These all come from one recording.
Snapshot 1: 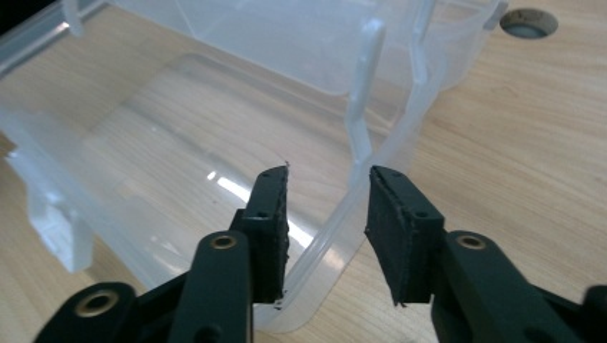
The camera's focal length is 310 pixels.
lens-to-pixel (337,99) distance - 29.7 centimeters.
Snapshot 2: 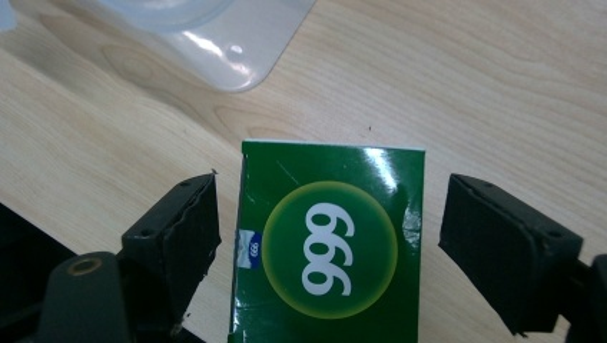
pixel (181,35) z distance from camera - 21.8 centimeters.
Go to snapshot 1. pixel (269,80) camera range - 32.7 centimeters.
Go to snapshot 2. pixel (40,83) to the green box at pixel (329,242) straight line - 24.5 centimeters.
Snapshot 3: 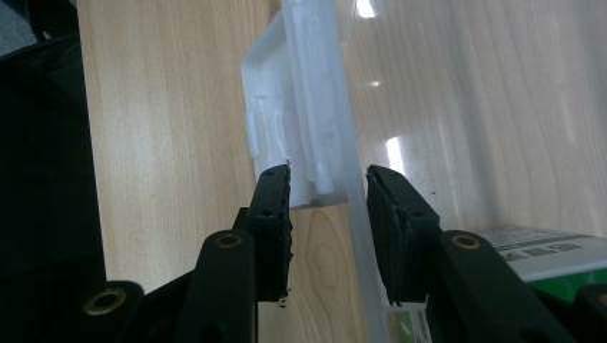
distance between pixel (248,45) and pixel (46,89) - 19.4 centimeters.
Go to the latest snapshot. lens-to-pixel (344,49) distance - 18.4 centimeters.
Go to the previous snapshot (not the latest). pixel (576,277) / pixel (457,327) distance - 14.9 centimeters.
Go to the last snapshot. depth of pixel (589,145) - 16.9 centimeters.
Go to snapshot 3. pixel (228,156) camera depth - 18.4 centimeters.
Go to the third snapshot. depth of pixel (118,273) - 18.1 centimeters.
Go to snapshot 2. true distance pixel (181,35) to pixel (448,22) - 18.3 centimeters.
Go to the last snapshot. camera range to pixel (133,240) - 18.2 centimeters.
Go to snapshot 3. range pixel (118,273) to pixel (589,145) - 27.5 centimeters.
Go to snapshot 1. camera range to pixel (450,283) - 6.7 centimeters.
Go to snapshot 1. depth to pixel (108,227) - 14.5 centimeters.
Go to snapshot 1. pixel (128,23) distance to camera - 44.4 centimeters.
